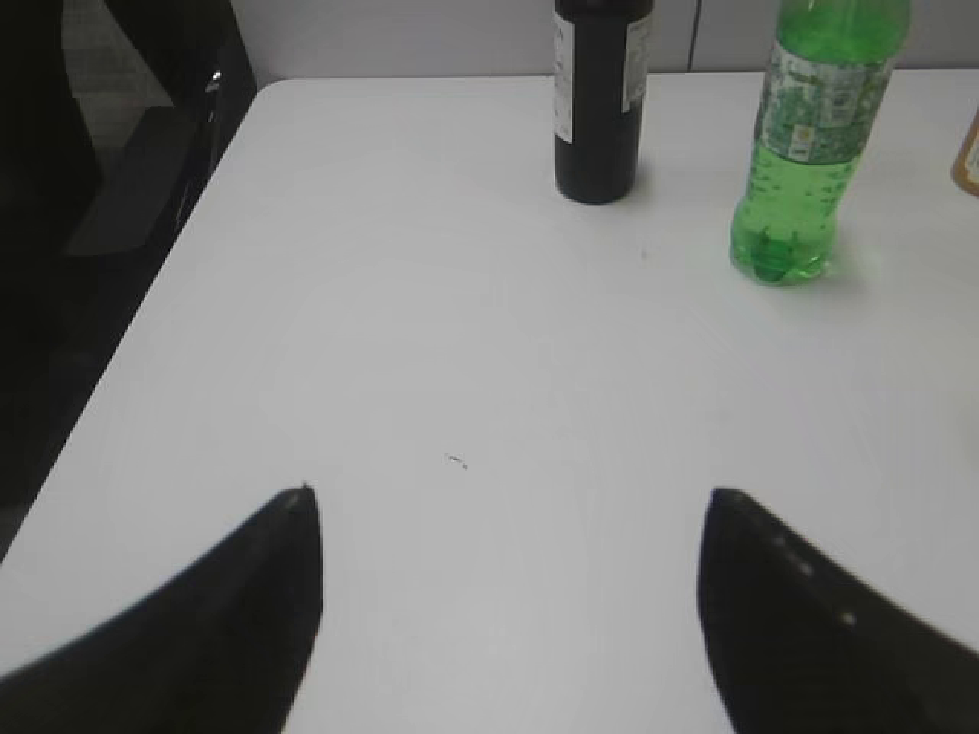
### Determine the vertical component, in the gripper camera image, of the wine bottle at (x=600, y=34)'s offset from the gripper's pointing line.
0.088 m up

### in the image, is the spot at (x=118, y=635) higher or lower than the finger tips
Lower

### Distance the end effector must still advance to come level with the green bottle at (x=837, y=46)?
Roughly 0.273 m

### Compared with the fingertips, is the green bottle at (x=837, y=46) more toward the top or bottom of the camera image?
Top

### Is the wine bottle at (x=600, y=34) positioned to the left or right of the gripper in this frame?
Right

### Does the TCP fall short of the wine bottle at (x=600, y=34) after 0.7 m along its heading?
Nope

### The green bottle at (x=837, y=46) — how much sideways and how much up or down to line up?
0.153 m to the right, then 0.079 m up

